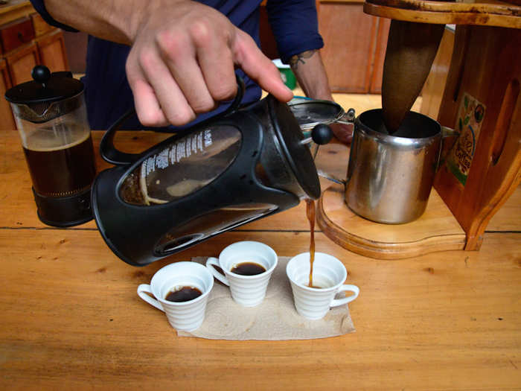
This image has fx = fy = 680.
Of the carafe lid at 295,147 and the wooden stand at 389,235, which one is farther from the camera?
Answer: the wooden stand
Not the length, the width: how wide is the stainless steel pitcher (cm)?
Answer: approx. 10.2 centimetres
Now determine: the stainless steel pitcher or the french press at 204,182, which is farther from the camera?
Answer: the stainless steel pitcher
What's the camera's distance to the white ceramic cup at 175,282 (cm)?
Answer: approx. 71.5 centimetres
